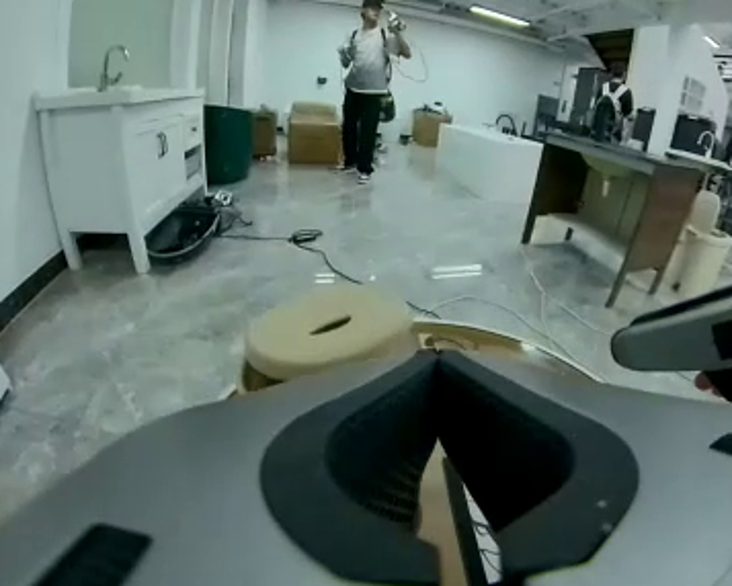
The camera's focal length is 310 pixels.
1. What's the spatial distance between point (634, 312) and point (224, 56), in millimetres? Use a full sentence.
The straight-line distance between point (634, 312) and point (224, 56) is 4809mm.
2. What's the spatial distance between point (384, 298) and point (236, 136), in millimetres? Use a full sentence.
The straight-line distance between point (384, 298) and point (236, 136) is 2536mm.
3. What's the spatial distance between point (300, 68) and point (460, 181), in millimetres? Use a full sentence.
The straight-line distance between point (300, 68) and point (460, 181) is 3807mm.
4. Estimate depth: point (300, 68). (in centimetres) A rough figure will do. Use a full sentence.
Along the camera's viewing axis, point (300, 68) is 462cm out.
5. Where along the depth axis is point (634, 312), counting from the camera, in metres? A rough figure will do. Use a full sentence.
Seen from the camera, point (634, 312) lies at a depth of 1.31m.
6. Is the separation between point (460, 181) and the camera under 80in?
no
